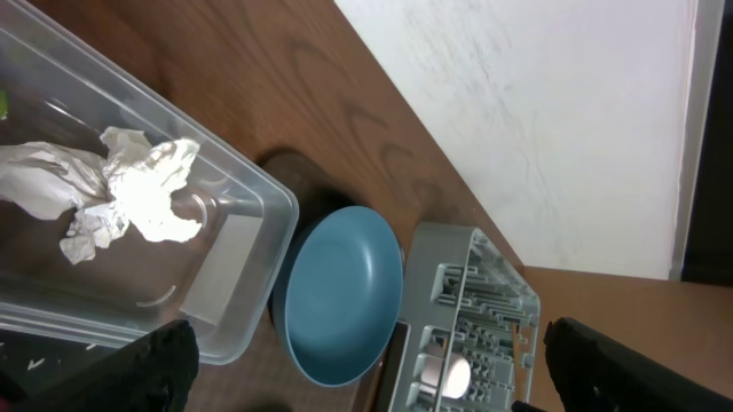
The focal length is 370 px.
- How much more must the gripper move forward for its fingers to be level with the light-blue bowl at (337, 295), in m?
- About 0.304 metres
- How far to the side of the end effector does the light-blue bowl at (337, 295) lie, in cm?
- 4.1 centimetres to the left
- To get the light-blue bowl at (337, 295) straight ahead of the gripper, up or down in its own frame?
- Down
